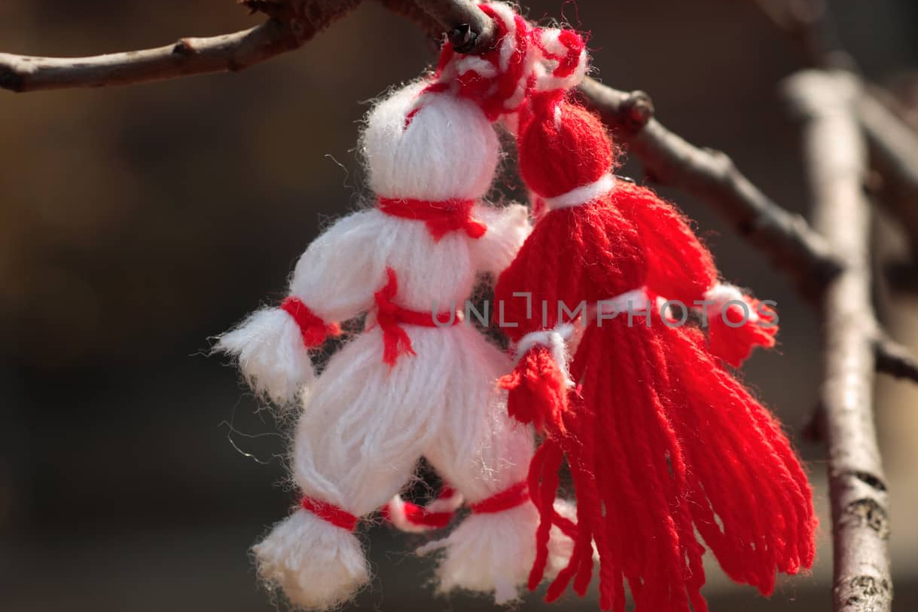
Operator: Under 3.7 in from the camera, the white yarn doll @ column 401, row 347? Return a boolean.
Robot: false
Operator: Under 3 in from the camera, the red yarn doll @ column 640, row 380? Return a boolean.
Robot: false
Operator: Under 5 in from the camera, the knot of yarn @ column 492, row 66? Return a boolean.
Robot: false
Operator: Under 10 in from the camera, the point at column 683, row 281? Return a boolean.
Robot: true
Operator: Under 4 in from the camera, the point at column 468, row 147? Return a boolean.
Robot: false
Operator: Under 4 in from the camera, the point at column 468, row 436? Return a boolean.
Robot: false
